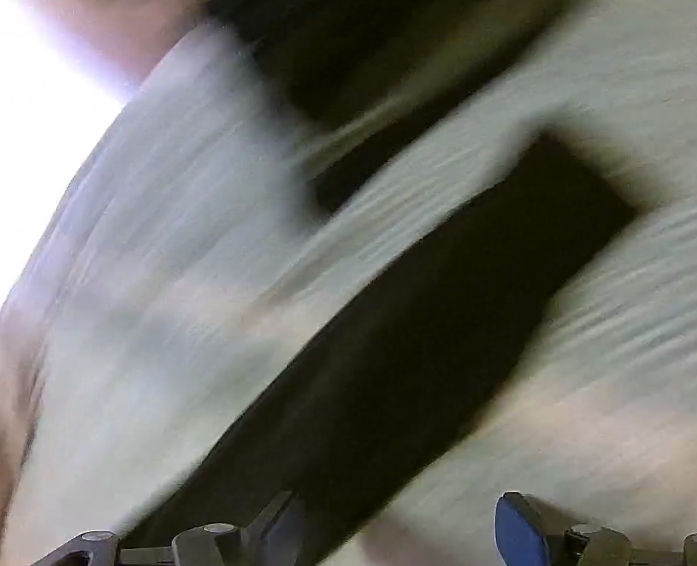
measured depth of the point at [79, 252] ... 0.600 meters
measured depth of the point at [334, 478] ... 0.169 meters
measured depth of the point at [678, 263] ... 0.126 meters
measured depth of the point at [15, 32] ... 1.285 meters
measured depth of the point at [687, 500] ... 0.096 meters
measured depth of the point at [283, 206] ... 0.287 meters
